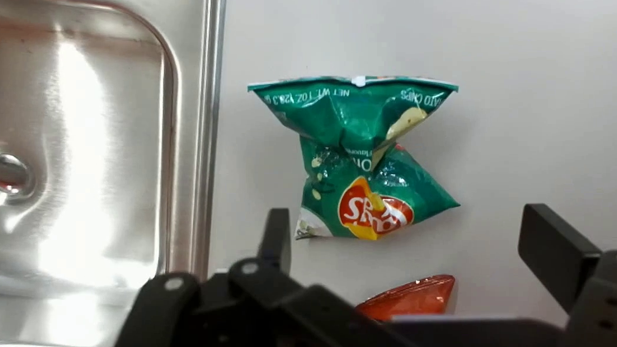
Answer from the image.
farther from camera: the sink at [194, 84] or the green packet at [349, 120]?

The sink

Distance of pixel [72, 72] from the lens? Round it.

34 centimetres

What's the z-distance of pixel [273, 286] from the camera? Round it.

11 centimetres

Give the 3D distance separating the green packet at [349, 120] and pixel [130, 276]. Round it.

25 centimetres

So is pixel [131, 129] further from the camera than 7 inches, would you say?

Yes

